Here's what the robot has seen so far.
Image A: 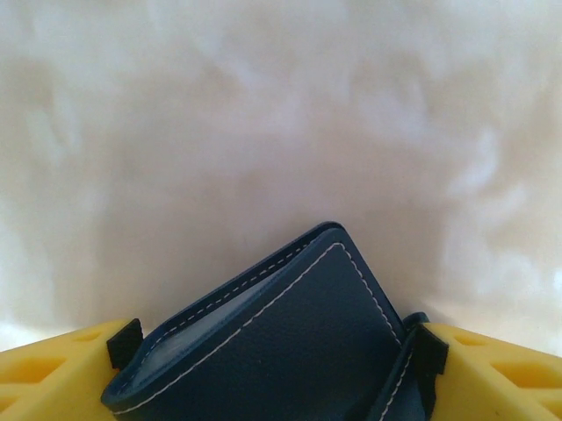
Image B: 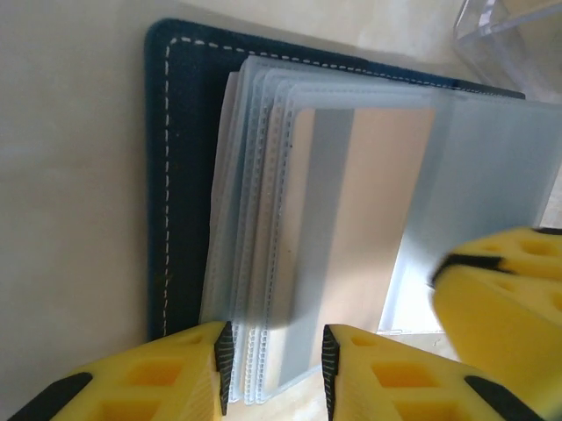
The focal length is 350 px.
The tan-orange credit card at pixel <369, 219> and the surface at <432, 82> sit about 2.1 in from each other.
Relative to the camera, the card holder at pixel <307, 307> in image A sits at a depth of 3.3 in.
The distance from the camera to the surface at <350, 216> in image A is 3.8 in.
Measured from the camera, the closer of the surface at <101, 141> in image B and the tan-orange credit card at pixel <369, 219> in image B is the surface at <101, 141> in image B.
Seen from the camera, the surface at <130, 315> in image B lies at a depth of 3.2 in.
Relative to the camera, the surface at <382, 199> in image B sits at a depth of 4.2 in.
